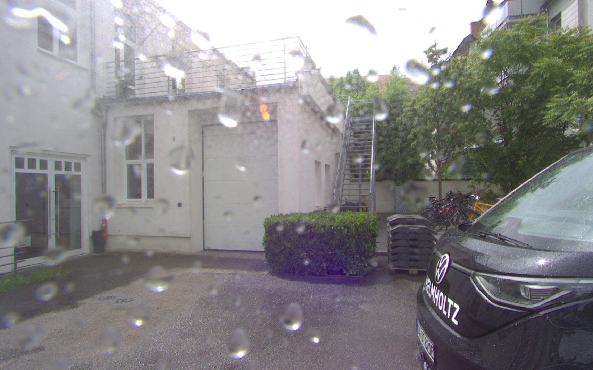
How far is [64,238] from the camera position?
9.74m

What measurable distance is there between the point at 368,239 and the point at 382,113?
14100 millimetres

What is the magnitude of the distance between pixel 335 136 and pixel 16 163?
33.0 ft

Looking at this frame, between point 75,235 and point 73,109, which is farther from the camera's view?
point 75,235

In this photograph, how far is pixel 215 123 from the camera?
30.8 ft

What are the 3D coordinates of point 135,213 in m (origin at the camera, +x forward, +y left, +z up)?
(9.31, 4.42, -0.74)

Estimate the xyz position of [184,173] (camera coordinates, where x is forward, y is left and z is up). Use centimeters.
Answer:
(890, 294, 28)

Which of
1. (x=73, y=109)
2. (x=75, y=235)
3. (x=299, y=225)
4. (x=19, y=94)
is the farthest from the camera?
(x=75, y=235)

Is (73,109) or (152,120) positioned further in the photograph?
(152,120)

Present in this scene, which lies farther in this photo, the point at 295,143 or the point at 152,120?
the point at 152,120

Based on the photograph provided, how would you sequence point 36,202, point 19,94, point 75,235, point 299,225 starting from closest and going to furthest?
point 299,225 → point 19,94 → point 75,235 → point 36,202

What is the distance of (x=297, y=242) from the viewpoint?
235 inches

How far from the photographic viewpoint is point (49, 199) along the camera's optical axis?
8.20 metres

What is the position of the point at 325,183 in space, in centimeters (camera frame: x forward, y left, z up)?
(1154, -99, 4)

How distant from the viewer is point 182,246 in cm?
895

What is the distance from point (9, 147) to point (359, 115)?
15.5 metres

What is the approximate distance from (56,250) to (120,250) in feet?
5.01

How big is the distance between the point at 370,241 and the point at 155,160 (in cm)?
656

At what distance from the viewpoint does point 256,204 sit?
9.14 meters

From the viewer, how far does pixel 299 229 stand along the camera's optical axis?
19.7 feet

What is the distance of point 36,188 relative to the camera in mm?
10310

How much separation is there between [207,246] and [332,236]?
15.9 ft

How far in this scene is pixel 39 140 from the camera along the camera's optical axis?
7877mm
